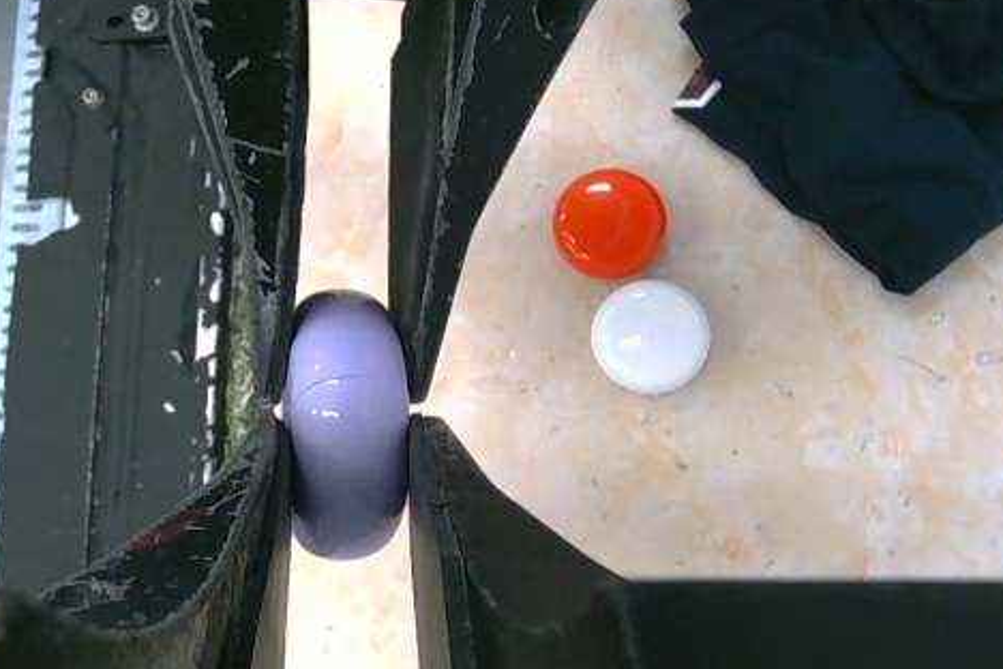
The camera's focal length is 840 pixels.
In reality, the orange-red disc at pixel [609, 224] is 47 mm wide.
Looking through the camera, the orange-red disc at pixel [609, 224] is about 364 mm away.
